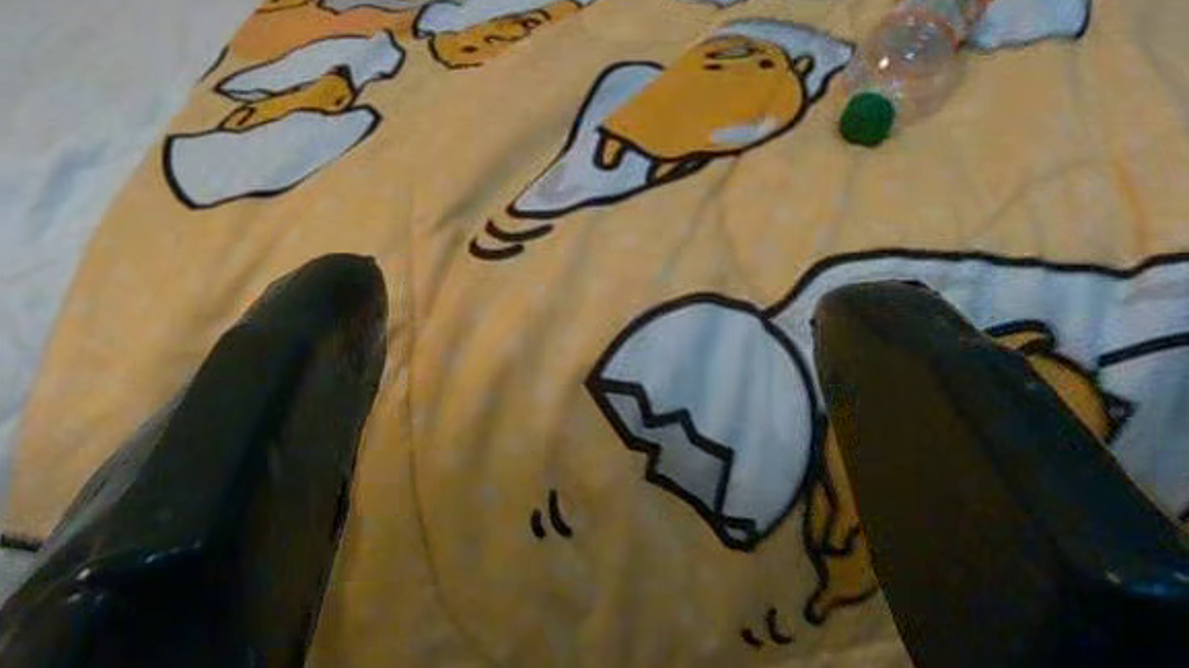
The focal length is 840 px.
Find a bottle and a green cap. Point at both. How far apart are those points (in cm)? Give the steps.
Bottle: pixel (904, 75), depth ~ 51.5 cm
Green cap: pixel (867, 118), depth ~ 47.2 cm
Difference across the image ~ 5.2 cm
Depth difference = 51.5 - 47.2 = 4.3 cm
Straight-line distance = sqrt(difference across the image**2 + depth difference**2) = sqrt(5.2**2 + 4.3**2) = 6.7 cm
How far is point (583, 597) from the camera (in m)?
0.379
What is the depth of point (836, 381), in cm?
9.9
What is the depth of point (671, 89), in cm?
51.7
